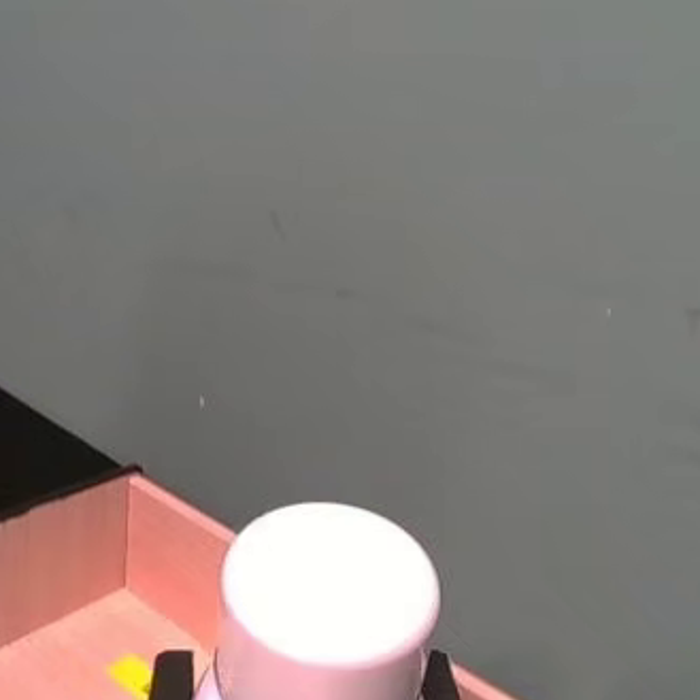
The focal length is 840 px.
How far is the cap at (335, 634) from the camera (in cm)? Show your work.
Physical size ~ 3.1 cm
Edge pixels: (223, 607), (426, 656)
Size in pixels = sqrt((426 - 223)**2 + (656 - 607)**2) = 209 px
Depth = focal length * physical size / size in pixels = 840 * 3.1 / 209 = 12.5 cm
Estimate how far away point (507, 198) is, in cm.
37.1
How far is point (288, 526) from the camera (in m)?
0.14
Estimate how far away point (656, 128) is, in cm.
32.2
